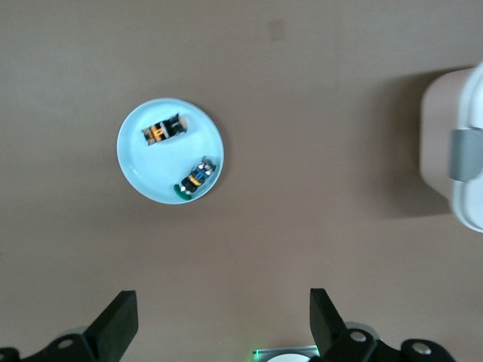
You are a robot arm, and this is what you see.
TCP to the dish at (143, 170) along tool axis (millimeters) = 375
claw alignment to the dish (millimeters; use signs: + is right and up) = -173, 56
